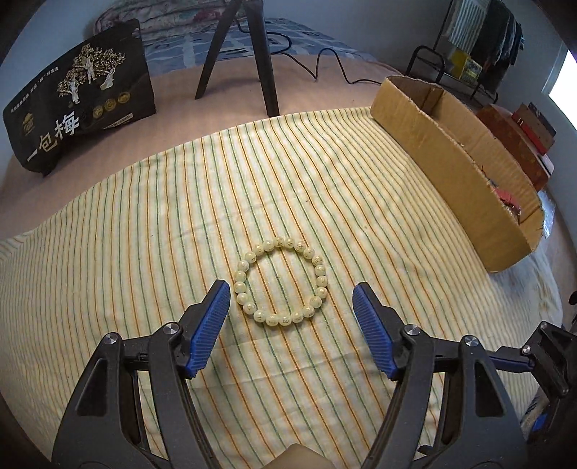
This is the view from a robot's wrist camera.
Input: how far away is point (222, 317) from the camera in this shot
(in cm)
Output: About 10.3cm
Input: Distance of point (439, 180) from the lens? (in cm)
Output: About 19.6cm
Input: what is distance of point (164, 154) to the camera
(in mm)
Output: About 185mm
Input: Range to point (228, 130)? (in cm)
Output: About 20.9cm
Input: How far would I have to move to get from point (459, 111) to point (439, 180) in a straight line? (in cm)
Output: About 19.1cm
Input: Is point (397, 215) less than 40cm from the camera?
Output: Yep
